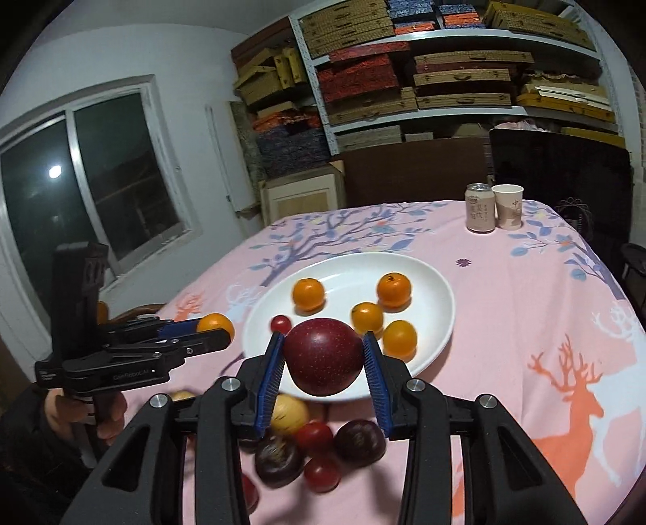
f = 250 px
Quick one: depth of the paper cup at <508, 207>? Use a full sentence.
Answer: The paper cup at <508, 207> appears at a camera distance of 38.1cm.
Would you say the dark red apple at <323, 355> sits under 4.4cm away from the camera? Return a boolean.
Answer: false
Say the depth of the drink can at <479, 208>. Use a full sentence.
Answer: The estimated depth of the drink can at <479, 208> from the camera is 40.4cm.
Let me check the distance from the paper cup at <508, 207> to the drink can at <479, 208>. Use a full sentence.
Answer: From the paper cup at <508, 207> to the drink can at <479, 208> it is 6.6cm.
Distance of pixel <377, 255> from camera < 50cm? Return a boolean.
Answer: true
Looking at this photo, is pixel <410, 284> or pixel <259, 428> farther from where the picture was taken? Use a full sentence.
Answer: Between pixel <259, 428> and pixel <410, 284>, the one that lies farther from the camera is pixel <410, 284>.
When you look at this photo, can you tell me which of the two, pixel <328, 385> or pixel <523, 267>, is positioned farther away from the camera that took it? Use a full sentence.
Answer: Of pixel <328, 385> and pixel <523, 267>, the one farther from the camera is pixel <523, 267>.
